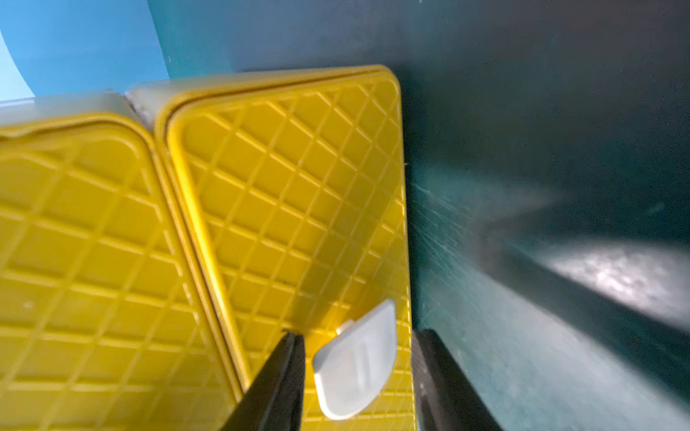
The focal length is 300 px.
Compute the depth of the spot at <508, 125> in camera coordinates. Measure in centimetres. Return JSON. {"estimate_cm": 7.8}
As seen in the photo, which lies farther from the camera: the spot at <103, 328> or the spot at <393, 249>? Return JSON. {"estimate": "spot at <393, 249>"}
quick check: the spot at <204, 129> or the spot at <389, 2> closer to cam? Return JSON. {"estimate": "spot at <204, 129>"}
what depth is the spot at <601, 175> at
Measure in centimetres. Return JSON. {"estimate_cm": 6.6}
How far away from the viewer does the spot at <155, 385> sit, in centimetres? Return JSON. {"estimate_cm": 8.2}
Estimate how far the spot at <393, 249> lies from the spot at <601, 175> in the physical scene. Measure in centimetres. Return JSON. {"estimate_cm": 6.5}
